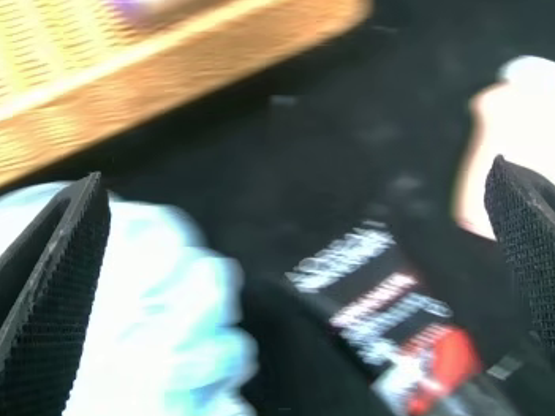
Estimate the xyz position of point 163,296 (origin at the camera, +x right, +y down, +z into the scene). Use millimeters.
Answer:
(-44, 34, 195)

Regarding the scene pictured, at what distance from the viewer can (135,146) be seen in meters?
0.298

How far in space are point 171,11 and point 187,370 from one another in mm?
197

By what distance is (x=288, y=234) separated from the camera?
0.291 meters

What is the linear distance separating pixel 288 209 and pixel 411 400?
119 millimetres

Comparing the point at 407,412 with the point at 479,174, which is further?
the point at 479,174

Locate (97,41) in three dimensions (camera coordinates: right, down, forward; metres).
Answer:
(-0.110, -0.102, 0.306)

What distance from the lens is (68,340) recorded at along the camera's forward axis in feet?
0.316

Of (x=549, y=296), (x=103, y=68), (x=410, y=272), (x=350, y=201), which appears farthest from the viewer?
(x=350, y=201)

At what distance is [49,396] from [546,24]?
0.379 metres

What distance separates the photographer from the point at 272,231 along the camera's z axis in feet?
0.953

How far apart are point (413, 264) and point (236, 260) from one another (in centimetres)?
10.0

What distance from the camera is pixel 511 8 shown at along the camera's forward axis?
0.352m

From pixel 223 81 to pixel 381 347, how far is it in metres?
0.177

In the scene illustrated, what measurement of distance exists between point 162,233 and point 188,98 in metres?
0.122

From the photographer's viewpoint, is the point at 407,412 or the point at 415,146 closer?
the point at 407,412

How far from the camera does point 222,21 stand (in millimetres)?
252

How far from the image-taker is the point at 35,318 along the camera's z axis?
0.267 feet

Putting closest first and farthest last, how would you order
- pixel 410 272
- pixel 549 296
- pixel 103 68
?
pixel 549 296 → pixel 103 68 → pixel 410 272

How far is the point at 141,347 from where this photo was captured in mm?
183

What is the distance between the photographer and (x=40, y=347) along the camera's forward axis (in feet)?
0.274

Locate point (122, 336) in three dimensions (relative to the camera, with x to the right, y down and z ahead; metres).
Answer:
(-0.056, 0.046, 0.183)
